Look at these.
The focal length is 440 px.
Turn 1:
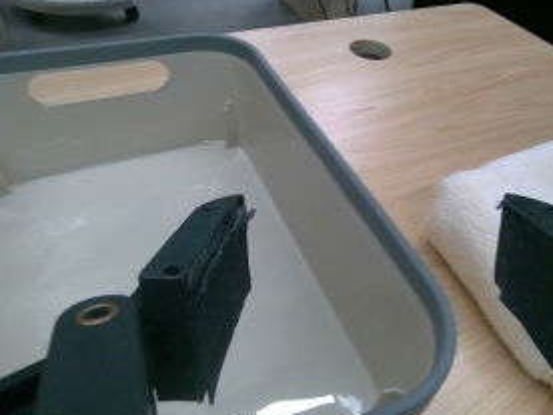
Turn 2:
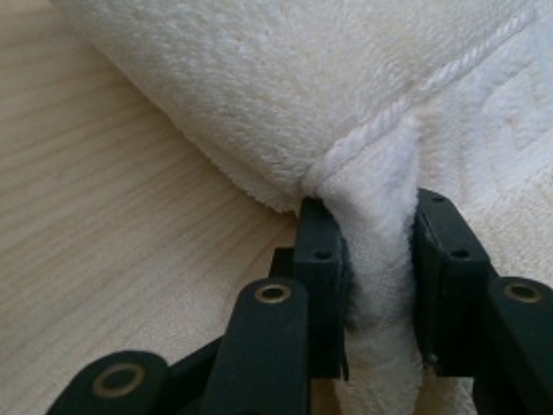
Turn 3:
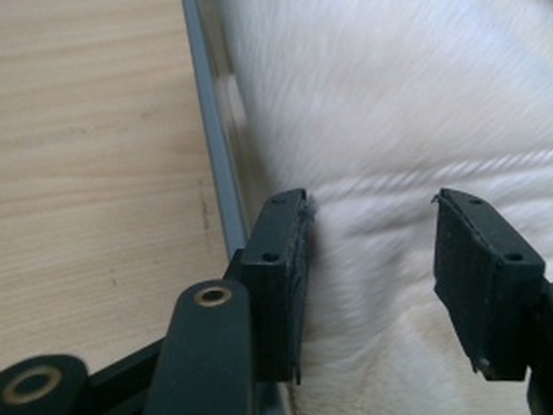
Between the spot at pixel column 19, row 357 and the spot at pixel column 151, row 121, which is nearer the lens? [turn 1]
The spot at pixel column 19, row 357 is the nearer one.
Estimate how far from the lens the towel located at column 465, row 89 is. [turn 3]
Somewhere near 13.5 cm.
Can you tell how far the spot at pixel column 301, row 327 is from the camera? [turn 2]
Approximately 6.2 cm.
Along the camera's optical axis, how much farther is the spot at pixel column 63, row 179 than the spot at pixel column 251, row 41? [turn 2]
The gap is 3.7 cm.
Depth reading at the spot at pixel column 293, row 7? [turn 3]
It's roughly 14.4 cm from the lens.
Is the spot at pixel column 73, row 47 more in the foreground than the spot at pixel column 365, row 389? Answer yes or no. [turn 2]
No
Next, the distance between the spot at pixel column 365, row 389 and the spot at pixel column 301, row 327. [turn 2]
Close to 3.3 cm.
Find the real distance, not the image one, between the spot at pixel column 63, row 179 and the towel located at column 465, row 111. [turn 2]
Somewhere around 10.4 cm.
